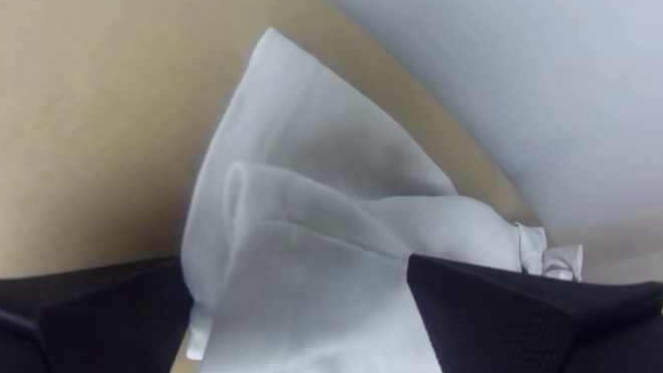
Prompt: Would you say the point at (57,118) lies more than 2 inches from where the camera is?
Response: Yes.

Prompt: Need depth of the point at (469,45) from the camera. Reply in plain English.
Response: The point at (469,45) lies at roughly 14.4 inches from the camera.

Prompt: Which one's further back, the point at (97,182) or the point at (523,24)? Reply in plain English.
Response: Comparing how far the point at (97,182) and the point at (523,24) are from the camera, the farther is the point at (523,24).

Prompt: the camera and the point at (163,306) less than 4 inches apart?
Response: Yes.

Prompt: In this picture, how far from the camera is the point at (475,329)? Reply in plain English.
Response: The camera is separated from the point at (475,329) by 2.9 inches.

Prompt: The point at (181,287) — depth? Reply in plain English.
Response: Along the camera's viewing axis, the point at (181,287) is 3.6 inches out.

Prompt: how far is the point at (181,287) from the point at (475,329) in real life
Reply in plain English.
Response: Between the point at (475,329) and the point at (181,287), the distance is 3.1 inches.

